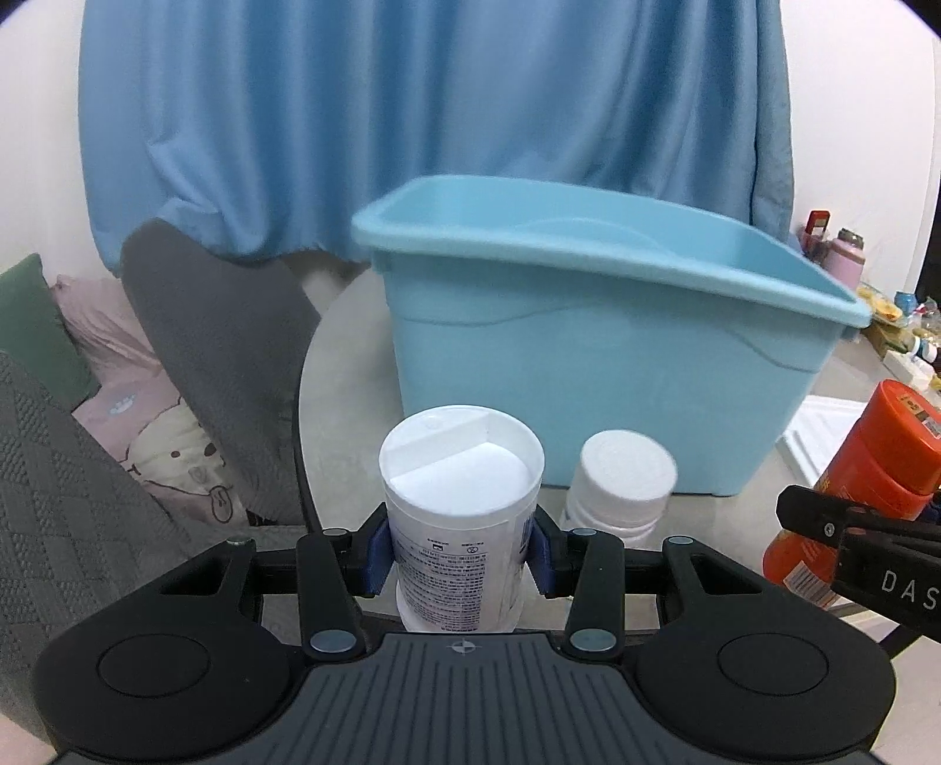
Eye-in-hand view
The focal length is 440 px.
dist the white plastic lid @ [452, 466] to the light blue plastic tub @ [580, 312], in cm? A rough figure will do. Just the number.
13
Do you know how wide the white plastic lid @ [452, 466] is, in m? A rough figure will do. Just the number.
0.04
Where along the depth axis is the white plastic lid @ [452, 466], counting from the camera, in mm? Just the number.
114
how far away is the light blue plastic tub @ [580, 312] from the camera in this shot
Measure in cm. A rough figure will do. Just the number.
21
